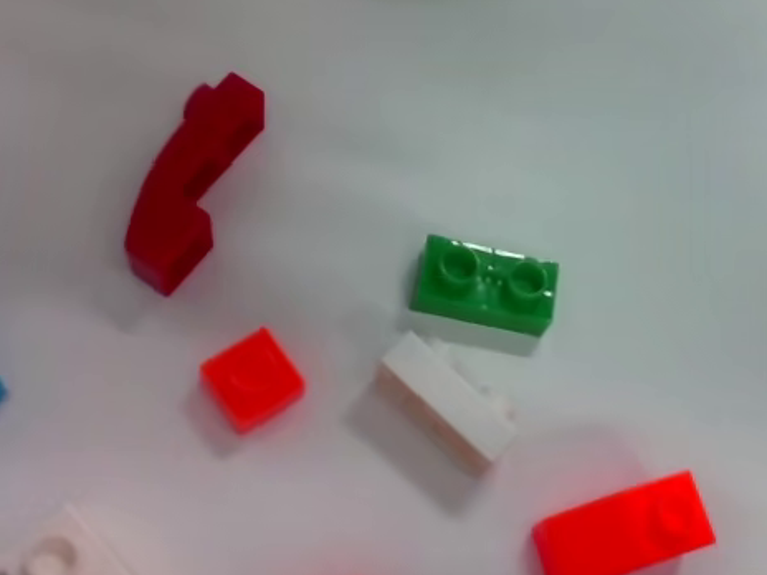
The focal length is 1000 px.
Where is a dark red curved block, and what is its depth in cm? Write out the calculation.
Pixel: (190, 184)
Edge pixels: (148, 283), (237, 75)
Apparent size = sqrt((237 - 148)^2 + (283 - 75)^2) = 226 px
True size: about 5.0 cm
Depth = focal length * true size / apparent size = 1000 * 5.0 / 226 = 22.1 cm
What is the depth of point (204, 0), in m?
0.247
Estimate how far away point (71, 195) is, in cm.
22.0
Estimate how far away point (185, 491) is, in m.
0.202
